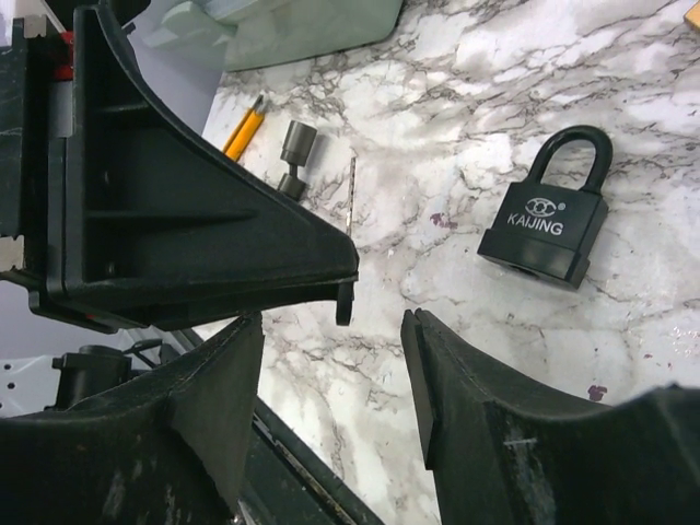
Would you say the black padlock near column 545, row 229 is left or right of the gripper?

Hmm, right.

